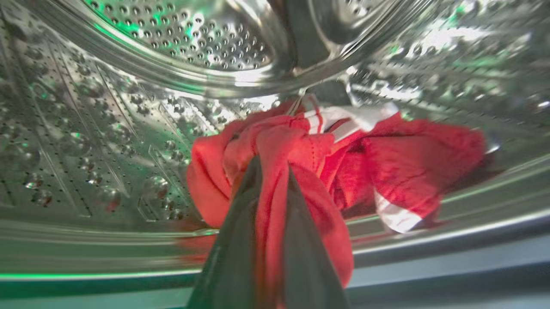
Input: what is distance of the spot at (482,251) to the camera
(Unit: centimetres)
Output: 11.4 cm
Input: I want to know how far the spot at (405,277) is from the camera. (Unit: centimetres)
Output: 12.8 cm
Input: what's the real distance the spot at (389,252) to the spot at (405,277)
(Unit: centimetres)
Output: 1.6 cm
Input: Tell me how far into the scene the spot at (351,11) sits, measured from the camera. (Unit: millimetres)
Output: 301 mm
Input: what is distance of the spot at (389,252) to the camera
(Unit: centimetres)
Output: 13.9 cm
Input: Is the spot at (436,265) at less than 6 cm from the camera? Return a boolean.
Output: false
